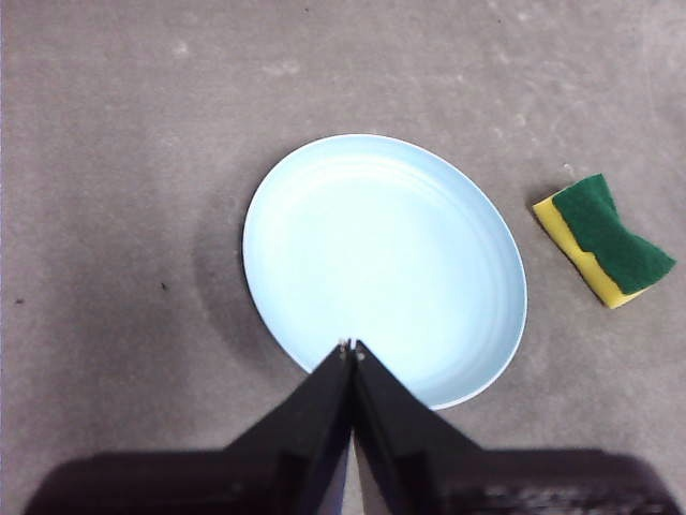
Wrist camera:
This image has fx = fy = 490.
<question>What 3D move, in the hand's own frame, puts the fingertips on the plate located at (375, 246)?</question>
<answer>Right: 0.7 in, then down: 1.6 in, then forward: 8.3 in</answer>
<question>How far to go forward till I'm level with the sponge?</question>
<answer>9.7 in</answer>
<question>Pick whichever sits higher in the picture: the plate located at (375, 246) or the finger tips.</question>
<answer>The plate located at (375, 246)</answer>
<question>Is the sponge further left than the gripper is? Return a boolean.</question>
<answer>False</answer>
